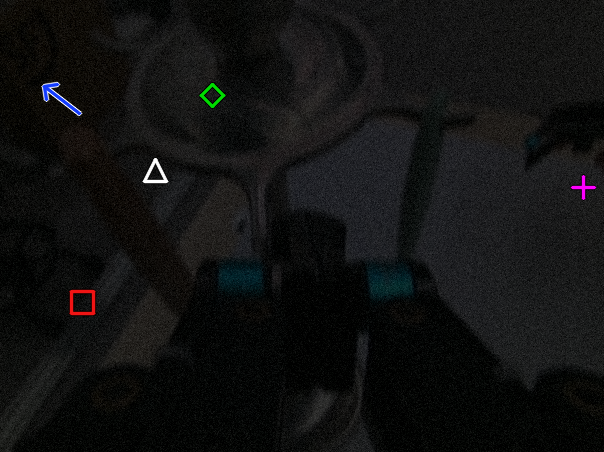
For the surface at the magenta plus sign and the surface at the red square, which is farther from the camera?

surface at the red square

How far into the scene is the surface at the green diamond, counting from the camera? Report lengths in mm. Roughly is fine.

123

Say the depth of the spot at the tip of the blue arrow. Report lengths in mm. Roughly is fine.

1377

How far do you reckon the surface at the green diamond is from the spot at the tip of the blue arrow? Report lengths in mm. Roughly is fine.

1608

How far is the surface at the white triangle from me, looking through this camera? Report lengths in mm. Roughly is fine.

1508

